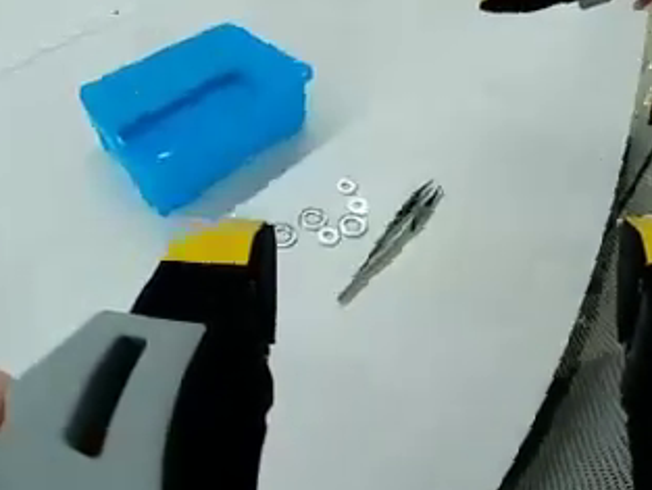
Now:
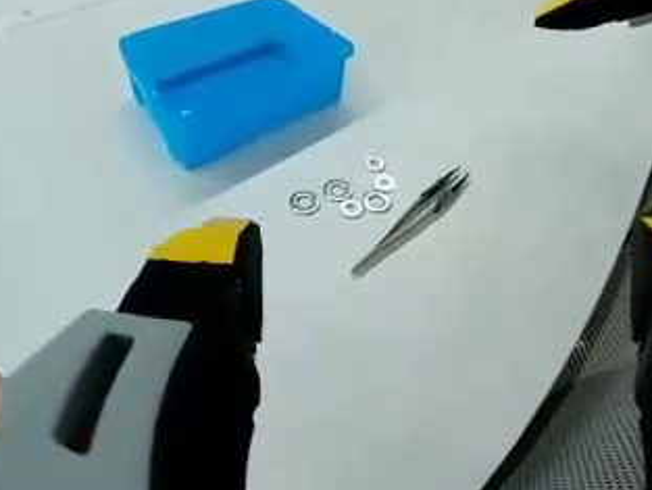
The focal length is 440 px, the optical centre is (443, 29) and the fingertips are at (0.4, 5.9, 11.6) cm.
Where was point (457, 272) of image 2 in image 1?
[437, 288]
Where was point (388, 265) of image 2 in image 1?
[371, 289]
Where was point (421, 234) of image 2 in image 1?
[400, 254]
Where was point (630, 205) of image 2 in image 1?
[605, 196]
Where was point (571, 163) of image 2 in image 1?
[541, 162]
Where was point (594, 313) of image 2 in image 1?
[582, 311]
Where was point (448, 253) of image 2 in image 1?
[428, 272]
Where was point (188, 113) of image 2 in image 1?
[154, 157]
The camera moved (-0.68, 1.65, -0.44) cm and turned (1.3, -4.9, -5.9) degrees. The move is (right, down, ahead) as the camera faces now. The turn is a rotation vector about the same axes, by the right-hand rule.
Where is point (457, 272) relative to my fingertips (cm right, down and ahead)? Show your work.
Match in image 1: (437, 288)
Lens distortion: too large to triangulate
Estimated depth ~ 23.9 cm
Right of the camera ~ 0.8 cm
Down from the camera ~ 14.8 cm
From the fingertips = (right, down, depth) - fingertips = (0.8, 14.8, 23.9) - (0.4, 5.9, 11.6) = (0.4, 8.9, 12.3) cm
Between the fingers? no
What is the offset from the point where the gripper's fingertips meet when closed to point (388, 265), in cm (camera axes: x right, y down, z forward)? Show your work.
Match in image 1: (371, 289)
Lens distortion: too large to triangulate
Estimated depth ~ 23.5 cm
Right of the camera ~ -3.3 cm
Down from the camera ~ 14.1 cm
From the fingertips = (right, down, depth) - fingertips = (-3.3, 14.1, 23.5) - (0.4, 5.9, 11.6) = (-3.7, 8.2, 11.9) cm
Between the fingers? no
